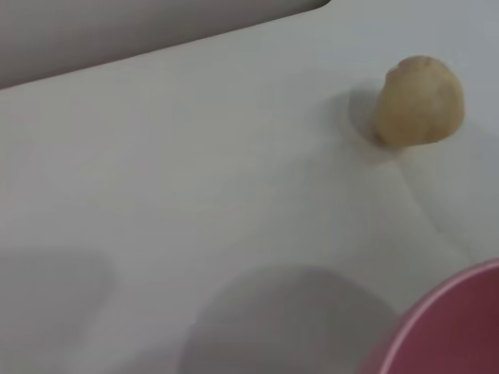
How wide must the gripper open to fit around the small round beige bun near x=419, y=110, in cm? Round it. 6 cm
